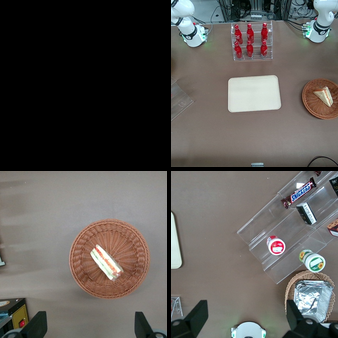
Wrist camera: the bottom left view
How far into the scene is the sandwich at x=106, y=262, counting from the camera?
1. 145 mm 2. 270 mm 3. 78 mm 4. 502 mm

4

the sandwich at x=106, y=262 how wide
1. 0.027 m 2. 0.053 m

2

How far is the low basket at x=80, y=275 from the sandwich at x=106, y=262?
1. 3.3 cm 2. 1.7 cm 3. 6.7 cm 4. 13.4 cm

4

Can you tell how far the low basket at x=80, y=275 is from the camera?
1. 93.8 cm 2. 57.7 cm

2

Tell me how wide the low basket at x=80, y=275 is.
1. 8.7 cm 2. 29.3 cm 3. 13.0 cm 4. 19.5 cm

2

